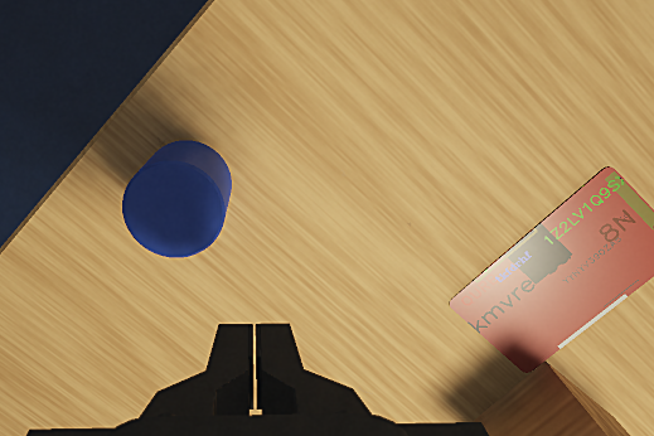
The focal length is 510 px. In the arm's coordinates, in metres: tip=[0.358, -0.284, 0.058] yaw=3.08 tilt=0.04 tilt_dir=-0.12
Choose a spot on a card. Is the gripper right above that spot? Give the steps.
Card: pixel (563, 272)
Going straight down, the gripper lands at: (259, 245)
Gap right in the picture ≈ 0.130 m
Gap up in the picture ≈ -0.011 m
Picture right, in the arm's axes = (cos(yaw), sin(yaw)) = (cos(3.08), sin(3.08)) = (-0.998, 0.062)
Picture up, in the arm's axes = (-sin(yaw), cos(yaw)) = (-0.062, -0.998)
Move = gap right × picture right + gap up × picture up = 0.130 × (-0.998, 0.062) + (-0.011) × (-0.062, -0.998) = (-0.129, 0.019) m
Goal = tip + move = (0.358, -0.284) + (-0.129, 0.019) = (0.229, -0.265) m
Length of the move = √((-0.129)² + 0.019²) = 0.130 m
Lined up (within 0.02 m)? 0.130 ≥ 0.02, so no
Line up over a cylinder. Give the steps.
Cylinder: pixel (178, 199)
Going straight down, the gripper lands at: (259, 245)
Gap right in the picture ≈ -0.027 m
Gap up in the picture ≈ 0.032 m
Picture right, in the arm's axes = (cos(yaw), sin(yaw)) = (cos(3.08), sin(3.08)) = (-0.998, 0.062)
Picture up, in the arm's axes = (-sin(yaw), cos(yaw)) = (-0.062, -0.998)
Move = gap right × picture right + gap up × picture up = -0.027 × (-0.998, 0.062) + 0.032 × (-0.062, -0.998) = (0.025, -0.034) m
Goal = tip + move = (0.358, -0.284) + (0.025, -0.034) = (0.383, -0.318) m
Length of the move = √(0.025² + (-0.034)²) = 0.042 m
Already lined up (within 0.02 m)? 0.042 ≥ 0.02, so no
